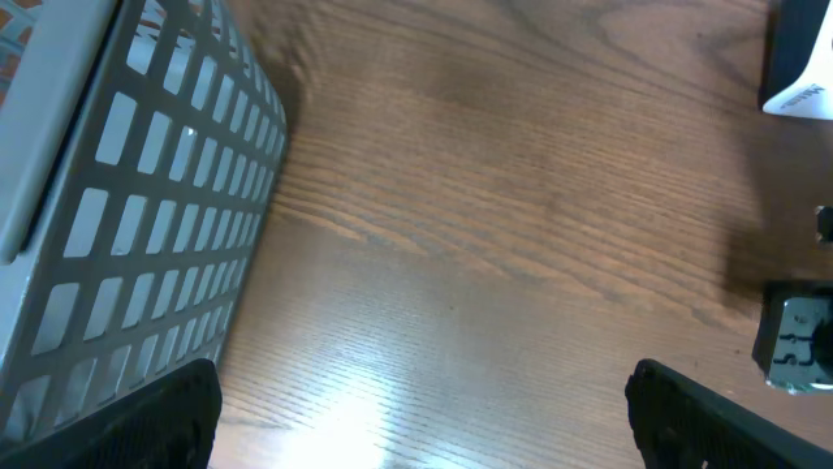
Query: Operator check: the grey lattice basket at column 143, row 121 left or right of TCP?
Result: left
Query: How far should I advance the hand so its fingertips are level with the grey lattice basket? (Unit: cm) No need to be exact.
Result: 10
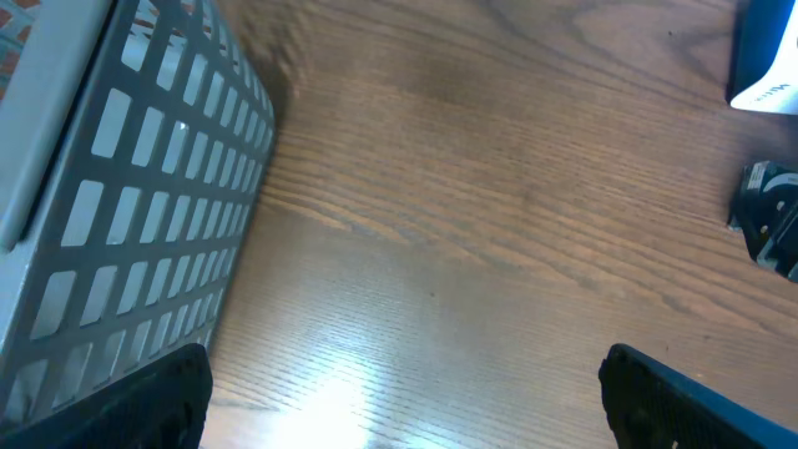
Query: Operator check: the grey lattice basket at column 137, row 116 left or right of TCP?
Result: left
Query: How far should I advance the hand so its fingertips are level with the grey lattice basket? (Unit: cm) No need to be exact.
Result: 10
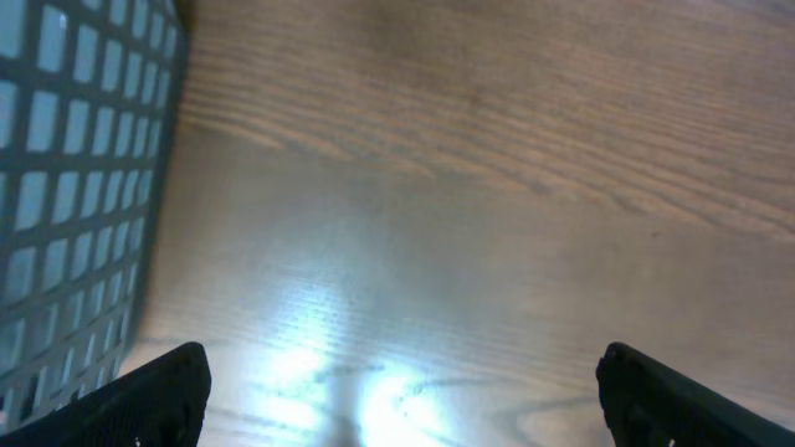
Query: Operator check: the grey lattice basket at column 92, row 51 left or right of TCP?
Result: left
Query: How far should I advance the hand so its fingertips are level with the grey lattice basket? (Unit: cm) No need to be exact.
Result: 16
